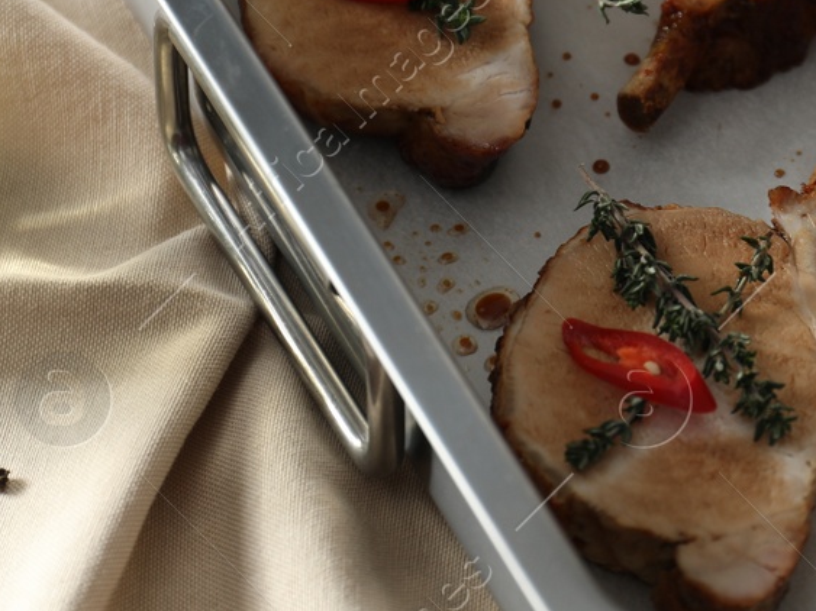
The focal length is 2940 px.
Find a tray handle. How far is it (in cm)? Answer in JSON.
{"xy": [306, 346], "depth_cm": 55.1}
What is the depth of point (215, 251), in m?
0.580
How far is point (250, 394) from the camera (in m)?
0.561
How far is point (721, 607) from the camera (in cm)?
51.7
